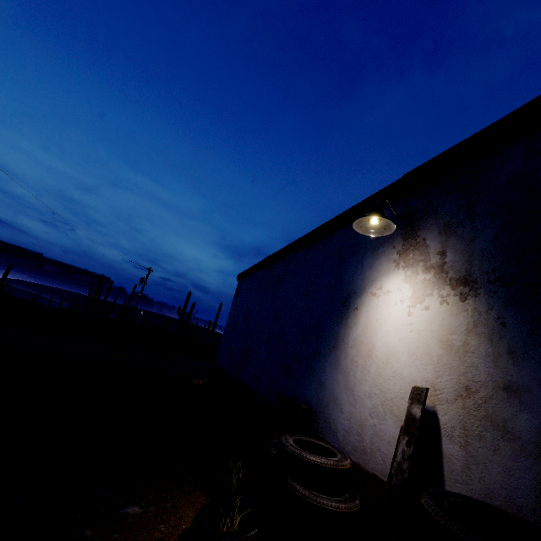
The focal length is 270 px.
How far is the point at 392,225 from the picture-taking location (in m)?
2.99

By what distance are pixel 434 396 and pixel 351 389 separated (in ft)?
3.56

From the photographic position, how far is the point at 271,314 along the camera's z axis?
6.36 m

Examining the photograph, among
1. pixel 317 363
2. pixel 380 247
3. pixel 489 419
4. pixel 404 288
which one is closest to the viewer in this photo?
pixel 489 419

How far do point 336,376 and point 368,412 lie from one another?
2.26 feet

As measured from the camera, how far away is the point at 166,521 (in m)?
2.52

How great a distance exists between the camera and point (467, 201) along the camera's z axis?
2.68 meters

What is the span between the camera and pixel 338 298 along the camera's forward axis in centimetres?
412

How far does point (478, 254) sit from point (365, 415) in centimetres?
199

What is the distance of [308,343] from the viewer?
4492mm

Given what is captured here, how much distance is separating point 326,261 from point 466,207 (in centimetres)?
239

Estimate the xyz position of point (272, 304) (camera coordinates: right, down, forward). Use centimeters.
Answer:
(5, 83, 652)

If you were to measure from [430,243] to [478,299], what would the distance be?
0.83 meters

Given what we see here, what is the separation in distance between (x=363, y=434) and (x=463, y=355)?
4.53 ft

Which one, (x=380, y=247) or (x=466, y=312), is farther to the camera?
(x=380, y=247)

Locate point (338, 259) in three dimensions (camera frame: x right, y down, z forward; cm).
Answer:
(113, -19, 450)

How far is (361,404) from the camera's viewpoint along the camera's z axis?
120 inches

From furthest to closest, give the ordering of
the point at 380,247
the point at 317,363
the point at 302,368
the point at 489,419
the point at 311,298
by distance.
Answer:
the point at 311,298
the point at 302,368
the point at 317,363
the point at 380,247
the point at 489,419

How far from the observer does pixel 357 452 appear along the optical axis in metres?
2.88

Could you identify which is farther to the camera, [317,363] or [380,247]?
[317,363]

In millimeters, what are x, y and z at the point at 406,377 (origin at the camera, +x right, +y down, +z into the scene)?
(1332, 1050, 2656)

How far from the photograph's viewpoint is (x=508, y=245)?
7.25 ft

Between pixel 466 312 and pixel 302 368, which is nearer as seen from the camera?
pixel 466 312
